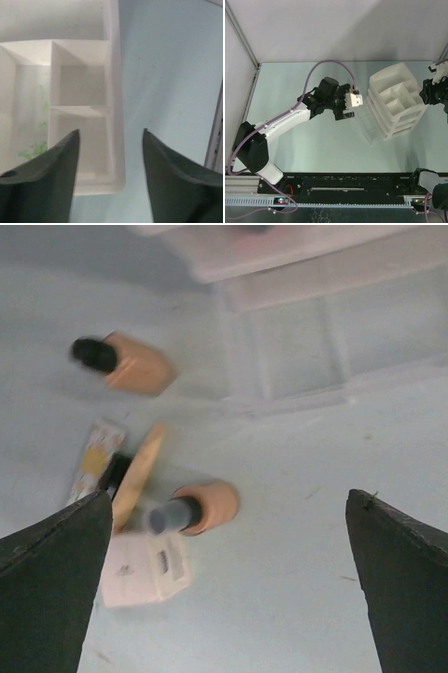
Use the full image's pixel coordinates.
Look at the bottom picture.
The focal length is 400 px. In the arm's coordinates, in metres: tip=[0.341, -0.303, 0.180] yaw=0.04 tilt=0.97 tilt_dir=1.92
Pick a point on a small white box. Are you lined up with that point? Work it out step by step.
Small white box: at (139, 568)
Going straight down, the gripper lands at: (320, 478)
Gap right in the image: about -0.131 m
Gap up in the image: about -0.070 m
Image right, in the arm's axes = (cos(yaw), sin(yaw)) = (cos(0.04), sin(0.04)) = (0.999, 0.040)
Image up, in the arm's axes = (-sin(yaw), cos(yaw)) = (-0.040, 0.999)
Move = gap right * image right + gap up * image up = -0.131 * (0.999, 0.040) + (-0.070) * (-0.040, 0.999) = (-0.128, -0.075) m
Target = tip + move = (0.341, -0.303) + (-0.128, -0.075) = (0.213, -0.378) m
Length of the move = sqrt((-0.128)^2 + (-0.075)^2) = 0.148 m
Lined up (within 0.02 m)? 0.148 >= 0.02, so no
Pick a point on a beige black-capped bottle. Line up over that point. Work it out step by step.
Beige black-capped bottle: at (135, 366)
Going straight down, the gripper lands at: (320, 478)
Gap right in the image: about -0.123 m
Gap up in the image: about 0.084 m
Image right, in the arm's axes = (cos(yaw), sin(yaw)) = (cos(0.04), sin(0.04)) = (0.999, 0.040)
Image up, in the arm's axes = (-sin(yaw), cos(yaw)) = (-0.040, 0.999)
Move = gap right * image right + gap up * image up = -0.123 * (0.999, 0.040) + 0.084 * (-0.040, 0.999) = (-0.126, 0.079) m
Target = tip + move = (0.341, -0.303) + (-0.126, 0.079) = (0.215, -0.224) m
Length of the move = sqrt((-0.126)^2 + 0.079^2) = 0.149 m
Lined up to begin with (within 0.02 m)? 0.149 >= 0.02, so no
